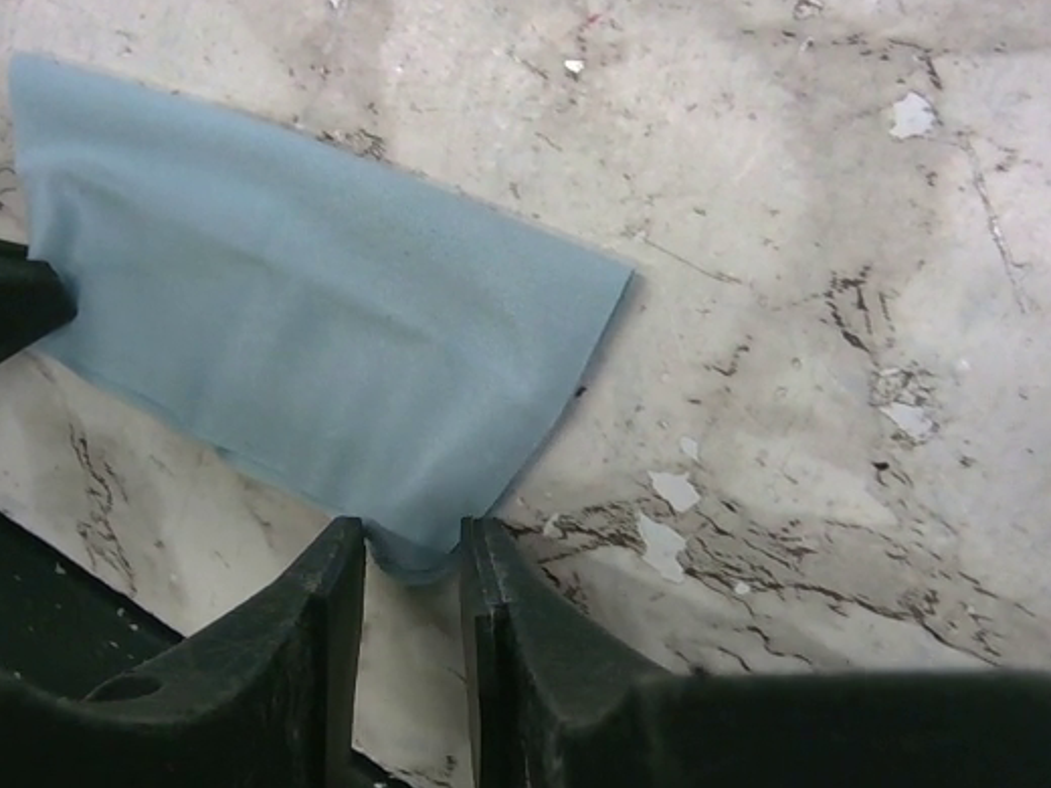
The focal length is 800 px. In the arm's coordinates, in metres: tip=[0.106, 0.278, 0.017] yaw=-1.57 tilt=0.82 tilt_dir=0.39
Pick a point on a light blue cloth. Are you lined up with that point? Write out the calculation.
Light blue cloth: at (374, 340)
Spot straight below the gripper: (425, 525)
Offset right in the picture ≈ -0.011 m
Offset up in the picture ≈ 0.036 m
Picture right, in the arm's axes = (cos(yaw), sin(yaw)) = (cos(-1.57), sin(-1.57)) = (0.001, -1.000)
Picture up, in the arm's axes = (-sin(yaw), cos(yaw)) = (1.000, 0.001)
Move = offset right · picture right + offset up · picture up = -0.011 · (0.001, -1.000) + 0.036 · (1.000, 0.001) = (0.036, 0.011) m
New position = tip + move = (0.106, 0.278) + (0.036, 0.011) = (0.142, 0.289) m
Distance to move = √(0.036² + 0.011²) = 0.038 m
Lined up (within 0.02 m)? 0.038 ≥ 0.02, so no
